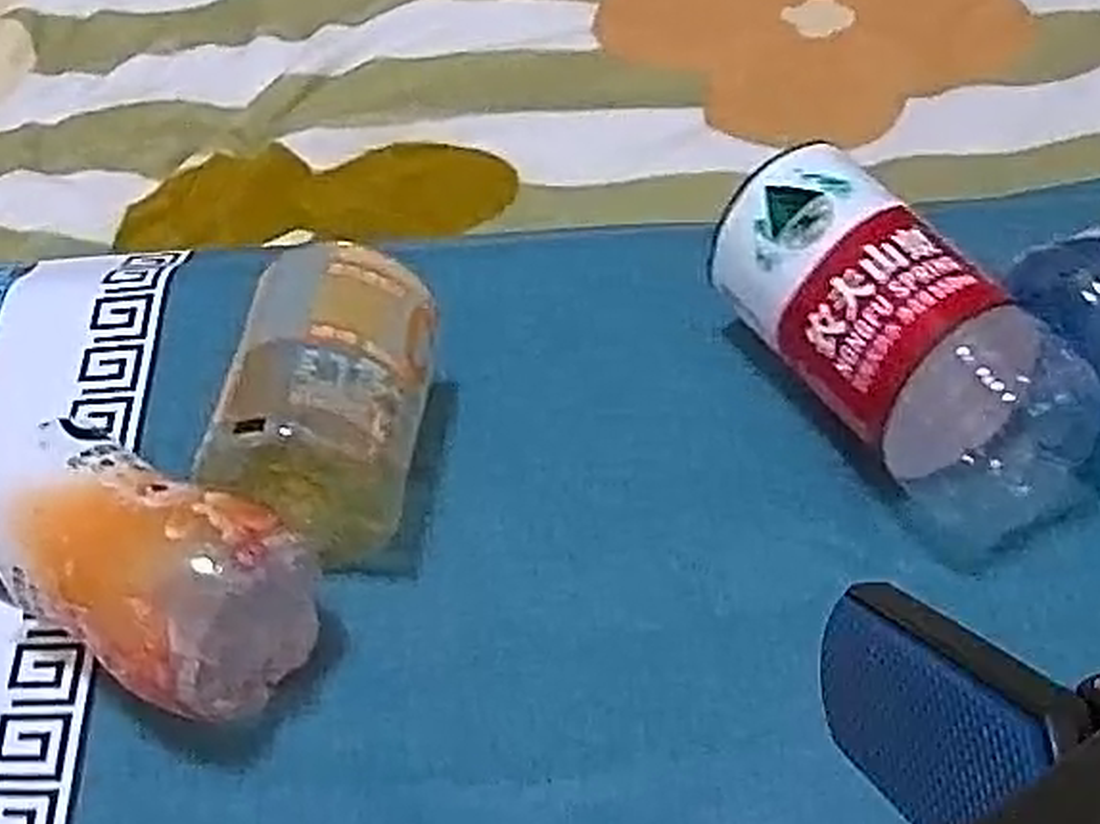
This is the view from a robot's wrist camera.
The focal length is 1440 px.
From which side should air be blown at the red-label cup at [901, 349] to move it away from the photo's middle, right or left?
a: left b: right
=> a
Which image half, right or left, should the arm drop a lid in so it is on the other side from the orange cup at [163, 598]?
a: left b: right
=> b
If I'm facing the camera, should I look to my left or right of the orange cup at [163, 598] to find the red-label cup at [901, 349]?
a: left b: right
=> a
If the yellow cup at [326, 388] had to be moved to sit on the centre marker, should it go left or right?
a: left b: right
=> b
